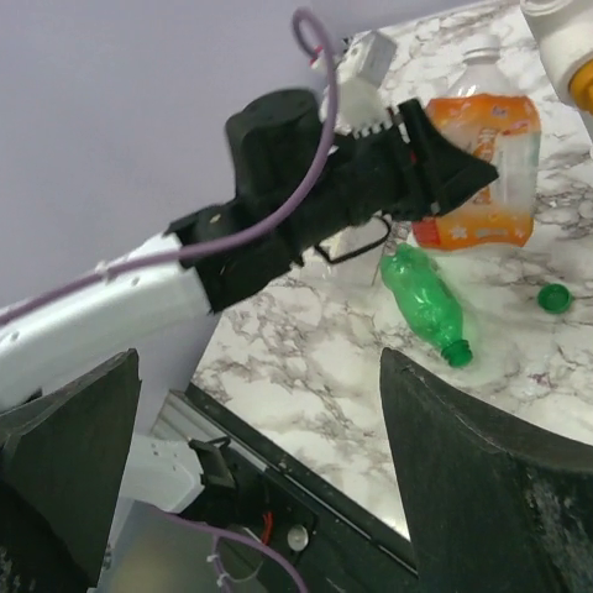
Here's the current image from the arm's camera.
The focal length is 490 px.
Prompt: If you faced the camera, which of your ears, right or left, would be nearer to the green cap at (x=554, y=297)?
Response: left

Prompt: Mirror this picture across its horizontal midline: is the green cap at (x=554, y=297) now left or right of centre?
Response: right

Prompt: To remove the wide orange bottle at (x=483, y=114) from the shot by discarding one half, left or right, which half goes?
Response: right

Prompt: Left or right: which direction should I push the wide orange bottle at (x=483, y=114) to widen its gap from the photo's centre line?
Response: right

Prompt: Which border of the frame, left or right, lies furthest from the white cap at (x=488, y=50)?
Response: left

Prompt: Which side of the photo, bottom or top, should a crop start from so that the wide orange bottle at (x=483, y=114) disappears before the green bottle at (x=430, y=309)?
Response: top

